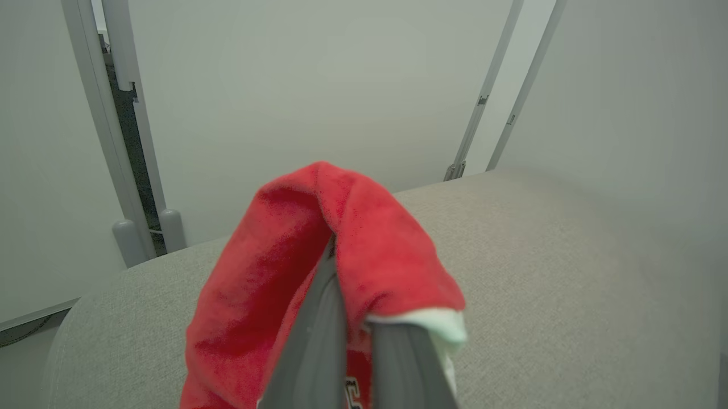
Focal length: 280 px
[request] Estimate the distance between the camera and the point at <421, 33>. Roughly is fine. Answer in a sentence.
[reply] The range from the camera to the point at <421, 33> is 29 inches.
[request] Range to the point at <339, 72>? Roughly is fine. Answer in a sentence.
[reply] The photo places the point at <339, 72> at a depth of 26 inches.
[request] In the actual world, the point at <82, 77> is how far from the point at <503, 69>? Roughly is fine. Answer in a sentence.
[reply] The direct distance between the point at <82, 77> and the point at <503, 69> works out to 46 inches.
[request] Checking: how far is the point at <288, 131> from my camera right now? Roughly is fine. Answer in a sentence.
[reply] The depth at the point at <288, 131> is 26 inches.
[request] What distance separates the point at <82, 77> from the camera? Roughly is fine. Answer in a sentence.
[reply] From the lens, the point at <82, 77> is about 16 inches away.
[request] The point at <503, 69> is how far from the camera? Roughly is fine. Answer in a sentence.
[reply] The point at <503, 69> lies at roughly 40 inches from the camera.
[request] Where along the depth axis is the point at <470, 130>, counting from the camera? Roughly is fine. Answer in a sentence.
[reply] Looking through the camera, the point at <470, 130> is about 45 inches away.
